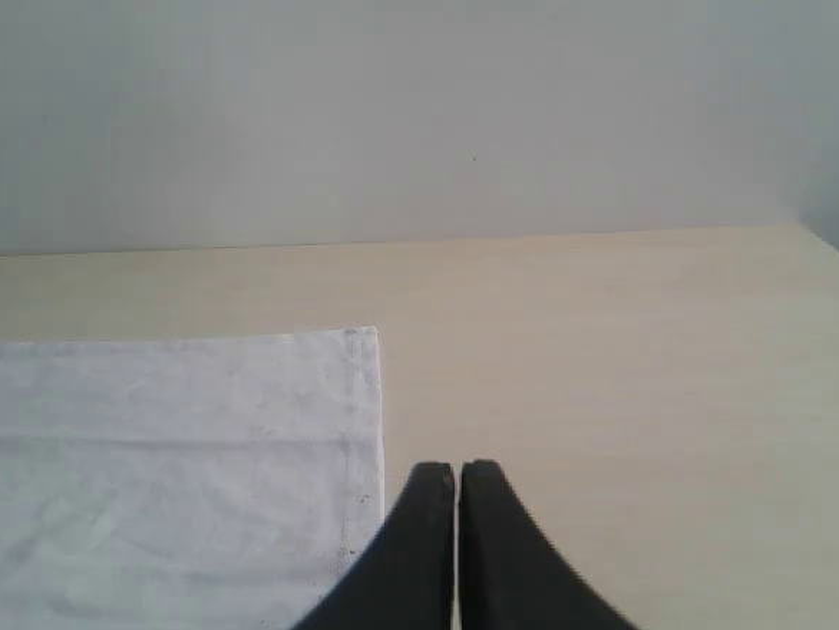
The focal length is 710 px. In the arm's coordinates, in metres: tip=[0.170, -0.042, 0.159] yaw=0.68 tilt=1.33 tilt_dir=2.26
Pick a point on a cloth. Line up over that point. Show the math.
Cloth: at (188, 484)
Where the gripper would land: below the image
Gap right in the image: about -0.144 m
Gap up in the image: about 0.192 m
Image right, in the arm's axes = (cos(yaw), sin(yaw)) = (cos(0.68), sin(0.68)) = (0.778, 0.629)
Image up, in the arm's axes = (-sin(yaw), cos(yaw)) = (-0.629, 0.778)
Move = gap right * image right + gap up * image up = -0.144 * (0.778, 0.629) + 0.192 * (-0.629, 0.778) = (-0.233, 0.059) m
Goal = tip + move = (0.170, -0.042) + (-0.233, 0.059) = (-0.063, 0.017) m
Distance to move = sqrt((-0.233)^2 + 0.059^2) = 0.240 m
Lined up before the move (within 0.02 m)? 0.240 >= 0.02, so no
